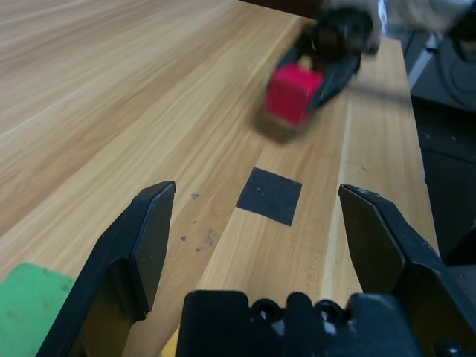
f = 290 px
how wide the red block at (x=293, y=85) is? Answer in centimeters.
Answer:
4.5
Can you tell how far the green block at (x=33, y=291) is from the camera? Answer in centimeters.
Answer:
14.0
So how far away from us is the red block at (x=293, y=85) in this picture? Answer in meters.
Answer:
0.281
